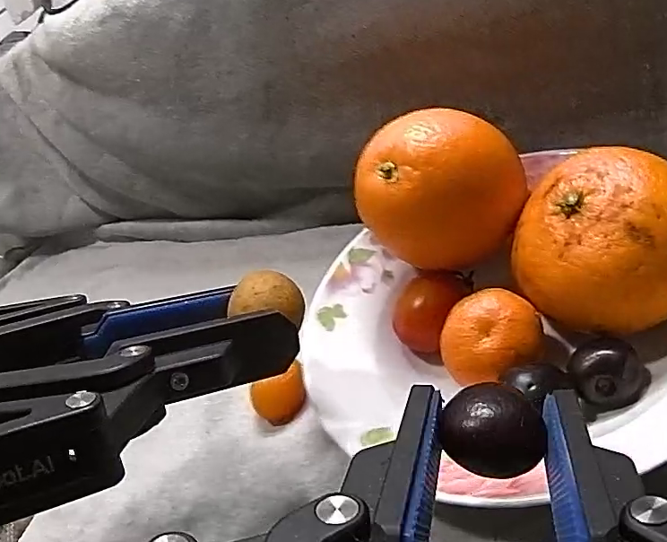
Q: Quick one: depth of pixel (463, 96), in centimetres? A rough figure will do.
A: 24 cm
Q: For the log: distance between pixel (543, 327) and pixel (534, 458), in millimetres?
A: 80 mm
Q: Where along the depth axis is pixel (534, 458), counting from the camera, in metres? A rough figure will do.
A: 0.11 m
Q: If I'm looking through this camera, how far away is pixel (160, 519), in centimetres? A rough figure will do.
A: 22 cm
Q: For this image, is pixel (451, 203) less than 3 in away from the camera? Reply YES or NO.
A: NO
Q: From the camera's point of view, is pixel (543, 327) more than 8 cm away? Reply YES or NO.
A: YES
